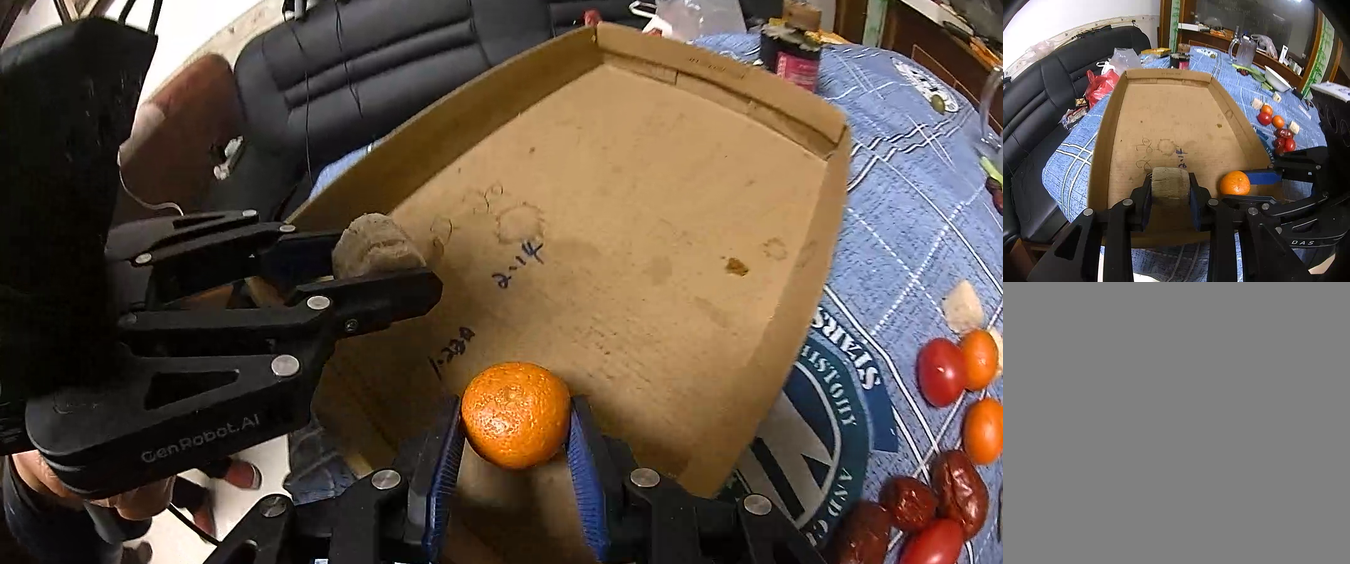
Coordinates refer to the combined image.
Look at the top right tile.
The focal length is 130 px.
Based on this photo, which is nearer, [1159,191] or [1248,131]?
[1159,191]

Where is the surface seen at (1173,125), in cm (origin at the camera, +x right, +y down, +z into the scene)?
(0.4, -2.5, 20.2)

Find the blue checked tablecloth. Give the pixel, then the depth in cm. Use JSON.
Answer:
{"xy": [1241, 91], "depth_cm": 31.5}

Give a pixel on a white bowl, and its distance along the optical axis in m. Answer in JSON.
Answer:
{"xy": [1277, 81], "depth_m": 0.356}

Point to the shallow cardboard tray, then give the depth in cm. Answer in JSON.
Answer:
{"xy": [1167, 121], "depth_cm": 20.7}

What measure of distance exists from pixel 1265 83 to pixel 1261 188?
47.7cm

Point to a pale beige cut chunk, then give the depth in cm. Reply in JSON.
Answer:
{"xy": [1170, 184], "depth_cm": 9.7}

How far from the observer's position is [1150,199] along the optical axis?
92 millimetres

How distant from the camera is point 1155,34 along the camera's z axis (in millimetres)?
1264

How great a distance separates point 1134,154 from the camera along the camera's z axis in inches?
6.41

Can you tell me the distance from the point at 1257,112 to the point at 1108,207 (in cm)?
34.6

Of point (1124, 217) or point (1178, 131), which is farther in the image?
point (1178, 131)

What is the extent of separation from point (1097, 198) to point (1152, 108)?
169 mm

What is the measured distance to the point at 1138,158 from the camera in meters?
0.160

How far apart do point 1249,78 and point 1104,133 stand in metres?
0.527

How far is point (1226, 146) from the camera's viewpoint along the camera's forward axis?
191 mm

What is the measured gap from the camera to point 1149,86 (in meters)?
0.272

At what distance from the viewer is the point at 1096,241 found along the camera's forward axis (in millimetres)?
51

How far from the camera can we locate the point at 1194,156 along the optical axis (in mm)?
171

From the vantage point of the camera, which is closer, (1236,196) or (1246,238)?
(1246,238)

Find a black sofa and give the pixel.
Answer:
(1046,91)

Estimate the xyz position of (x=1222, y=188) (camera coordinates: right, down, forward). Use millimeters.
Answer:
(55, 50, 128)

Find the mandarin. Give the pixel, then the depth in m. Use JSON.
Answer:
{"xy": [1235, 182], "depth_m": 0.120}
